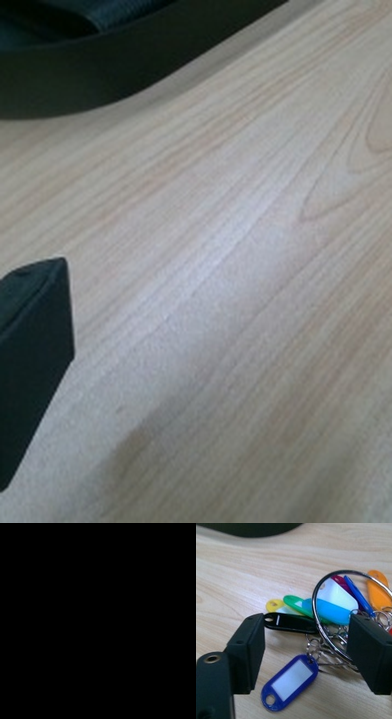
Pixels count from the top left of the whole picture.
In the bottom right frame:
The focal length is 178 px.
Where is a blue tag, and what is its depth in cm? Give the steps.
Pixel: (290, 681)
Edges: (264, 706), (313, 659)
Apparent size = √((313 − 264)² + (706 − 659)²) = 68 px
True size ≈ 4.7 cm
Distance from the camera = focal length × true size / apparent size = 178 × 4.7 / 68 = 12.3 cm
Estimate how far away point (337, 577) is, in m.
0.167
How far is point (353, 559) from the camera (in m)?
0.189
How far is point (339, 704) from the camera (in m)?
0.122
